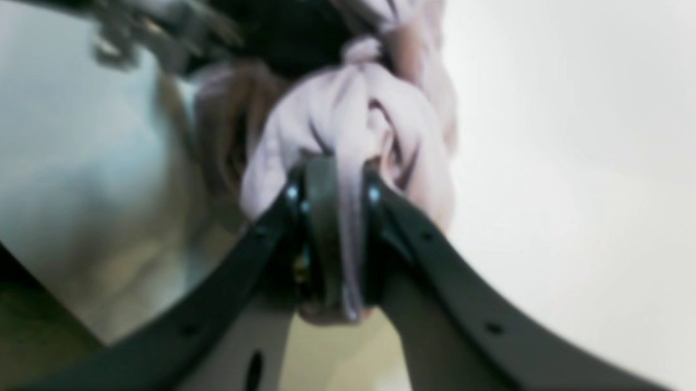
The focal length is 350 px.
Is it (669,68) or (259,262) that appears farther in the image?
(669,68)

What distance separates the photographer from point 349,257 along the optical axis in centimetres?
10.0

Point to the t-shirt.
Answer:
(345,119)

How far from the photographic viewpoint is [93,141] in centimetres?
21.6

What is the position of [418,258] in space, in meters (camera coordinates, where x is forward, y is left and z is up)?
(0.075, -0.015, -0.014)

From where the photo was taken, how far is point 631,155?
0.707 feet

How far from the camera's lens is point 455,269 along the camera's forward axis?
0.234 feet

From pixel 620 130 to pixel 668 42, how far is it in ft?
0.234

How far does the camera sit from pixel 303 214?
0.099m

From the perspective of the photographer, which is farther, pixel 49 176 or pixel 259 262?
pixel 49 176

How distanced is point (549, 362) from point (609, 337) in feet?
0.644

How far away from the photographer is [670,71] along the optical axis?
22.6cm

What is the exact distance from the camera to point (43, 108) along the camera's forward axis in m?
0.221

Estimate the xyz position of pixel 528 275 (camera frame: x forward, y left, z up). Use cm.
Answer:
(20.1, -10.4, -4.6)

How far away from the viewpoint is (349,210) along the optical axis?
102 mm

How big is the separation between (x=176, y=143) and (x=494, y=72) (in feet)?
0.671

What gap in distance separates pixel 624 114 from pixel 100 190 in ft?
1.071
